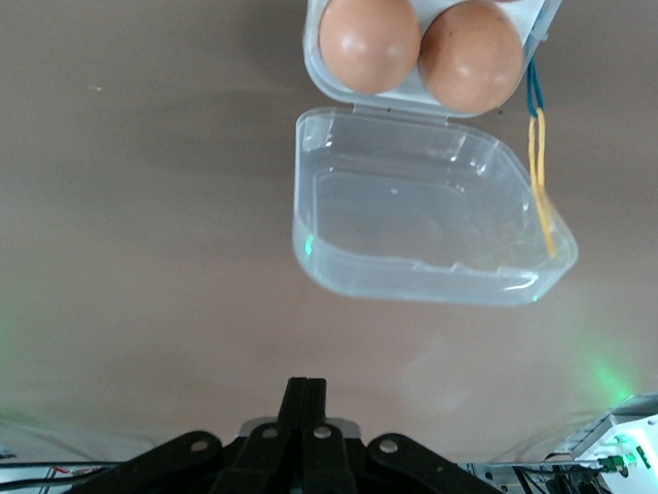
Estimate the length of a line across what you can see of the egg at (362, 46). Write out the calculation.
True size ≈ 4.2 cm
Opposite edges: (319, 46), (419, 46)
Apparent size = 419 − 319 = 100 px
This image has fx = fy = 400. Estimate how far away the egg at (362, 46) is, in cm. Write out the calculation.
Distance = focal length × true size / apparent size = 400 × 4.2 / 100 = 16.8 cm
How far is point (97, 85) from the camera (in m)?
0.214
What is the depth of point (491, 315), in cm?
38.1
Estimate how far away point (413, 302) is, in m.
0.360
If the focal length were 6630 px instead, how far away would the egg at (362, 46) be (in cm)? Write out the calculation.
Distance = focal length × true size / apparent size = 6630 × 4.2 / 100 = 278.5 cm
